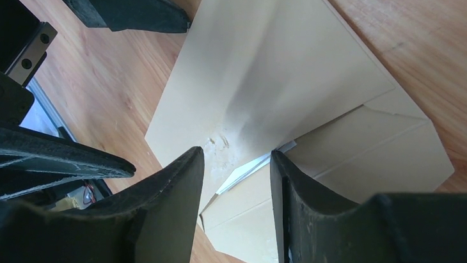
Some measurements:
L/R of the envelope @ (280, 80) w.r.t. gripper = right
fingers to the envelope @ (280, 80) forward along the tool axis = 18 millimetres
